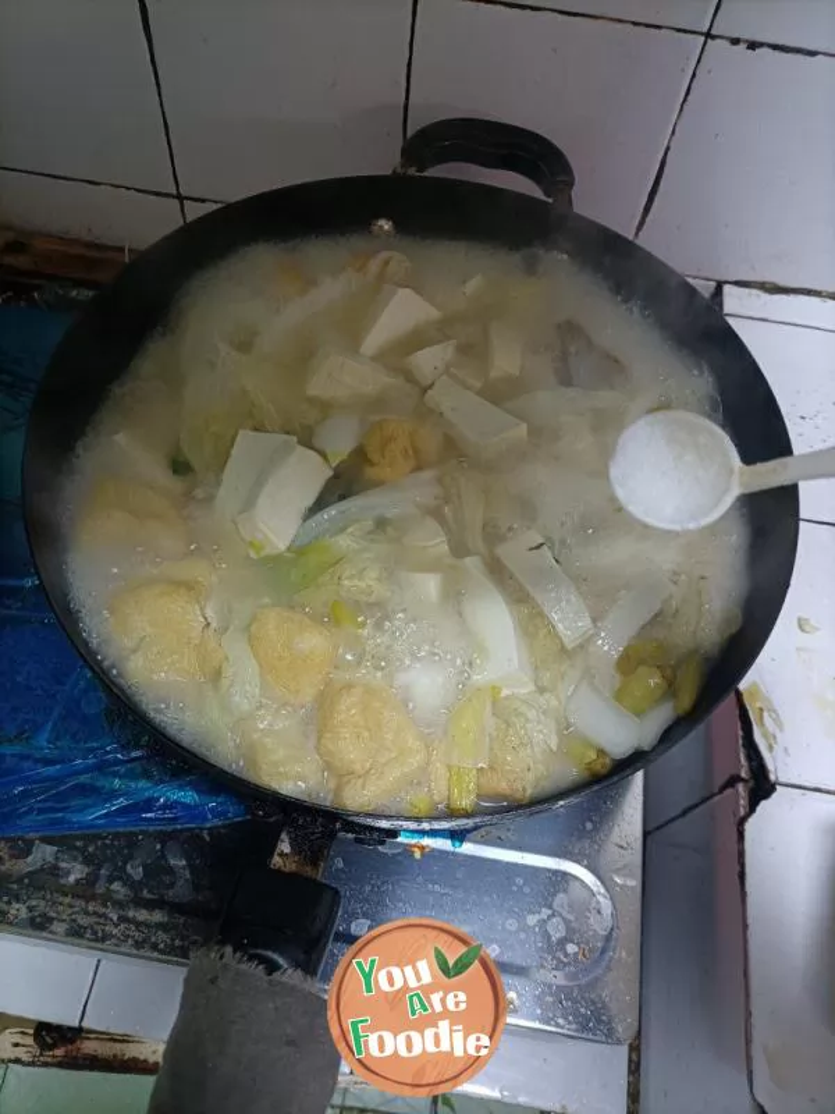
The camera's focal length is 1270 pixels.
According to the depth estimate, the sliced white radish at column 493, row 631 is 542 millimetres from the camera.
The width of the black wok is 335 millimetres.
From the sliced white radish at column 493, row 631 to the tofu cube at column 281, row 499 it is 106 millimetres.
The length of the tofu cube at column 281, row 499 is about 52 millimetres.
